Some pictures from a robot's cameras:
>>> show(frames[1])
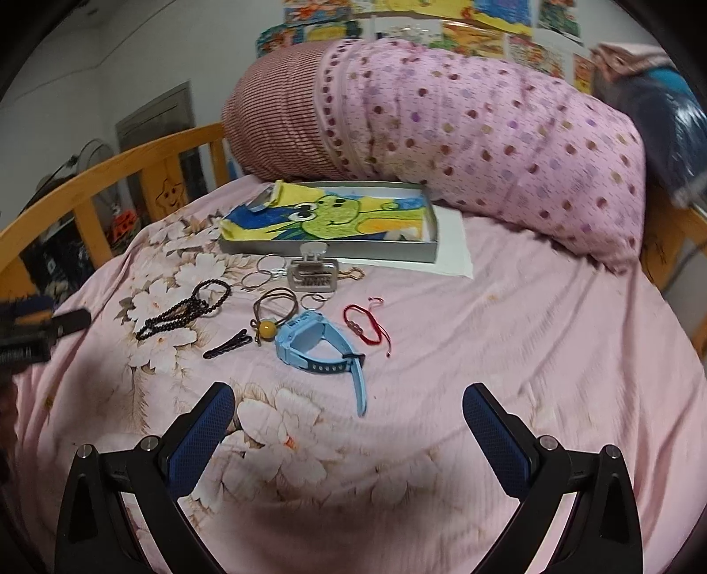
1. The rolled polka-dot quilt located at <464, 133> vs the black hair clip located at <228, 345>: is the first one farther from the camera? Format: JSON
{"result": true}
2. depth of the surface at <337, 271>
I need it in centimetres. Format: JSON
{"result_cm": 32.2}
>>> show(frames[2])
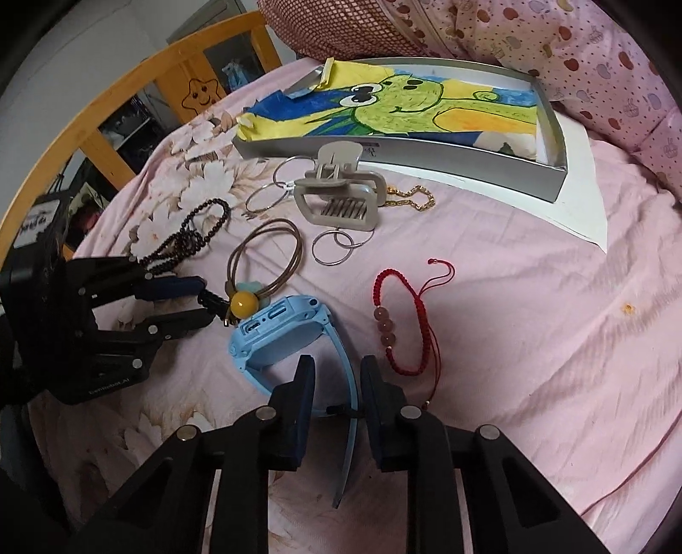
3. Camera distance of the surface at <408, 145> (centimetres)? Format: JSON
{"result_cm": 17.2}
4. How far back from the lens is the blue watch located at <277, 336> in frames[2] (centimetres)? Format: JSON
{"result_cm": 12.2}
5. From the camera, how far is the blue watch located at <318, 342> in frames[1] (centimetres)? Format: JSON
{"result_cm": 26.8}
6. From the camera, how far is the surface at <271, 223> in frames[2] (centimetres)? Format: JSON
{"result_cm": 20.5}
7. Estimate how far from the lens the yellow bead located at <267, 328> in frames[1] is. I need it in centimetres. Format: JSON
{"result_cm": 26.8}
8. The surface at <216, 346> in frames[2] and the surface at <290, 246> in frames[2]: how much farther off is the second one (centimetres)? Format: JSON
{"result_cm": 2.4}
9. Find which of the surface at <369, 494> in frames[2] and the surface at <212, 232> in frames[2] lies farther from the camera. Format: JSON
{"result": "surface at <212, 232> in frames[2]"}
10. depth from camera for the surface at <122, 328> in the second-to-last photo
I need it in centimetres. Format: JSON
{"result_cm": 28.5}
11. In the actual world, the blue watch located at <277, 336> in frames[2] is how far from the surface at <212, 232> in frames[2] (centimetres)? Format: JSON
{"result_cm": 14.3}
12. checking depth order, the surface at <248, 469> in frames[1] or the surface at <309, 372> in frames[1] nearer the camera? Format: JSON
{"result": "surface at <248, 469> in frames[1]"}
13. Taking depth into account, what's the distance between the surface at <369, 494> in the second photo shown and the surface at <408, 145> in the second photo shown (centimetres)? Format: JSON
{"result_cm": 22.8}
